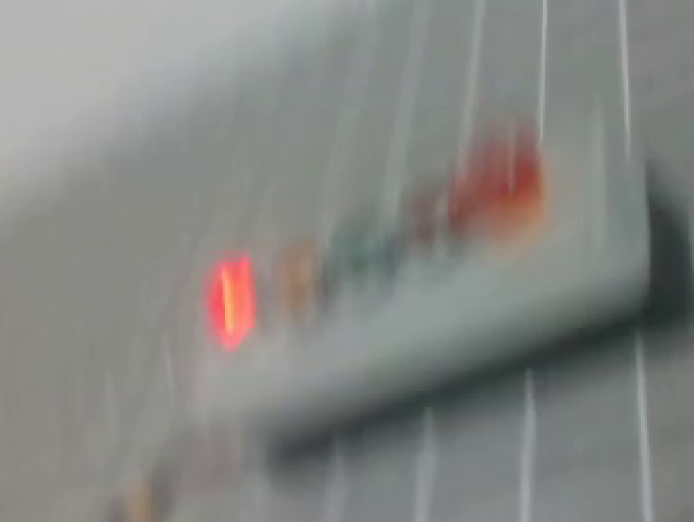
If I'm looking through this camera, how far away is the spot at pixel x=370, y=374?
Approximately 18.4 inches.
From the camera, how far is the glowing button near x=229, y=298?
Estimated at 19.3 inches.
What's the straight distance from the spot at pixel x=597, y=253 over to the box near x=470, y=321?
Around 2.3 inches, point to point.
Find the depth of the spot at pixel x=16, y=241.
37.4 inches.
Range to the box near x=470, y=321?
It's roughly 17.1 inches from the lens.
The spot at pixel x=438, y=286 or the spot at pixel x=262, y=83, which one's closer?
The spot at pixel x=438, y=286 is in front.
Depth to the spot at pixel x=567, y=32, please.
I'd estimate 24.2 inches.
What's the range from the camera to the spot at pixel x=597, y=253?
Approximately 15.7 inches.
